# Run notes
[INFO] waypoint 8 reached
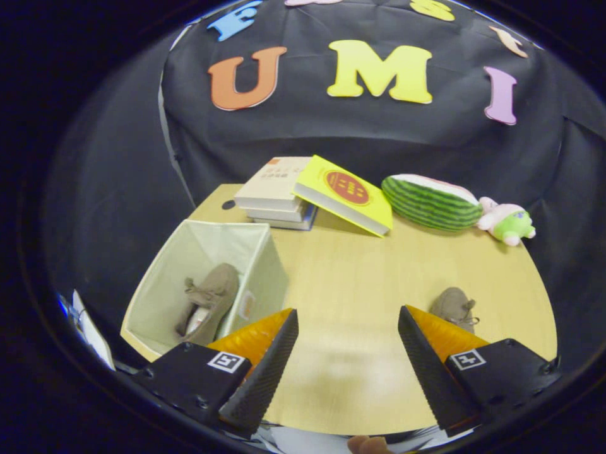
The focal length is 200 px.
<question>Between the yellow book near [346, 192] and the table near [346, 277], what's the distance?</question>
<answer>226 millimetres.</answer>
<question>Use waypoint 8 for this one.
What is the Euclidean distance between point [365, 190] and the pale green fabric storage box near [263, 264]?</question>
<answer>369 millimetres.</answer>
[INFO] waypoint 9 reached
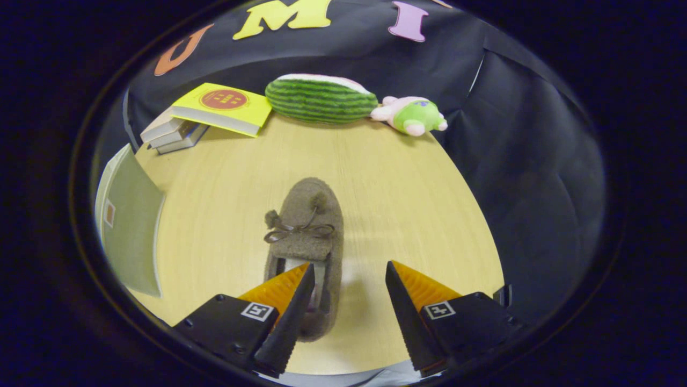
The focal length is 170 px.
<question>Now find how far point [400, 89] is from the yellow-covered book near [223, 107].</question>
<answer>652 millimetres.</answer>
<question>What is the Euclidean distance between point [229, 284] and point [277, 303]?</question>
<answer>154 millimetres.</answer>
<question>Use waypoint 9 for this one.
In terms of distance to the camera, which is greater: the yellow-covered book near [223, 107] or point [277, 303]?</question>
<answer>The yellow-covered book near [223, 107].</answer>
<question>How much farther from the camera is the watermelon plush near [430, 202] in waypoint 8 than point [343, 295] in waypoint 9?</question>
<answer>222 millimetres.</answer>
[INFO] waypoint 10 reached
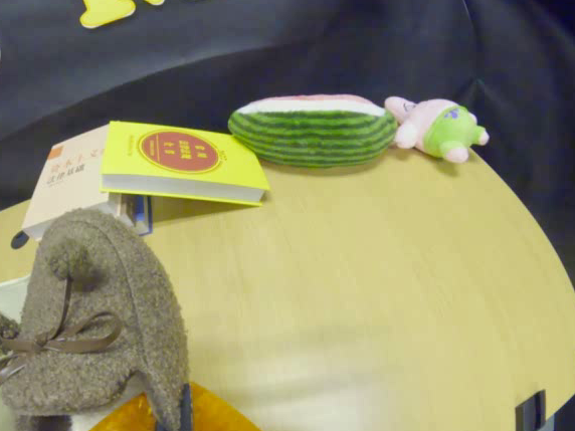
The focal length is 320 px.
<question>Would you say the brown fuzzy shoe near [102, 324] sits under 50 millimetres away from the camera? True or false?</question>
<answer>False.</answer>
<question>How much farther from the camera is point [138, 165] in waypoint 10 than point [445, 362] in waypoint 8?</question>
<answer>368 millimetres.</answer>
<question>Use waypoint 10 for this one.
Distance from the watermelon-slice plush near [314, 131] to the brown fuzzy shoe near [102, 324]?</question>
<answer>462 millimetres.</answer>
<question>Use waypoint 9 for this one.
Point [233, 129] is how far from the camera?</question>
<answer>306 millimetres.</answer>
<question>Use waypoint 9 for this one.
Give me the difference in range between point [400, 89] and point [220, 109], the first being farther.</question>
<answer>304 millimetres.</answer>
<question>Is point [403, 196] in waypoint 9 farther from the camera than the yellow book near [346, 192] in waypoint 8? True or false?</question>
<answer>False.</answer>
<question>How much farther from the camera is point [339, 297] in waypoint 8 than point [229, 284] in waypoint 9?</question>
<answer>200 millimetres.</answer>
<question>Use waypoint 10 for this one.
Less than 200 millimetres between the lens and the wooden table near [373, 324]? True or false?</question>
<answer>False.</answer>
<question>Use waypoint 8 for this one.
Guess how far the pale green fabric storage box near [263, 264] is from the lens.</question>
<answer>281 millimetres.</answer>
